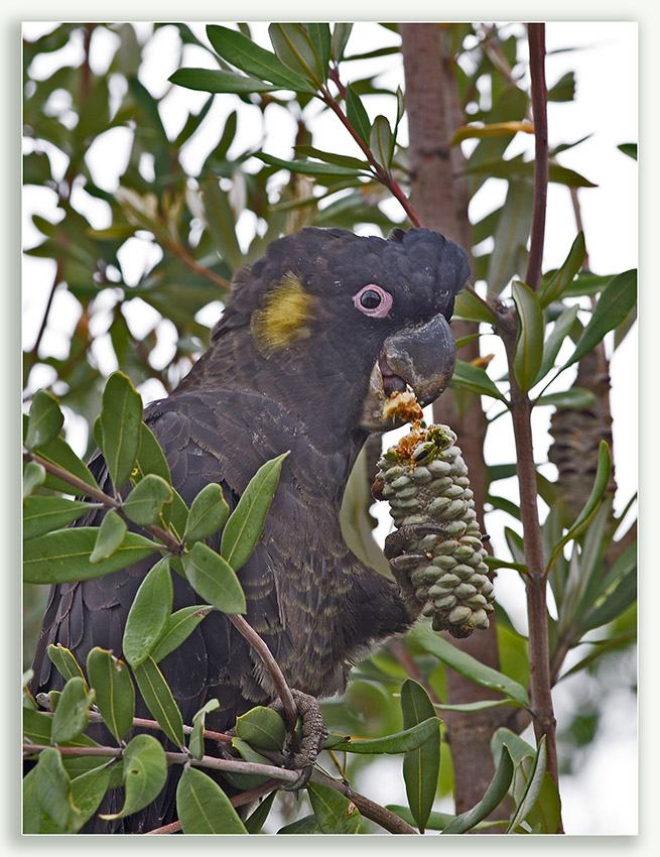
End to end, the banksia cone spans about 100 mm.
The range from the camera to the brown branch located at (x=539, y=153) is 667 mm.
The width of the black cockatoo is 160 mm.
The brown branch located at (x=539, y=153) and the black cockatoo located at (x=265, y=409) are 178 mm apart.
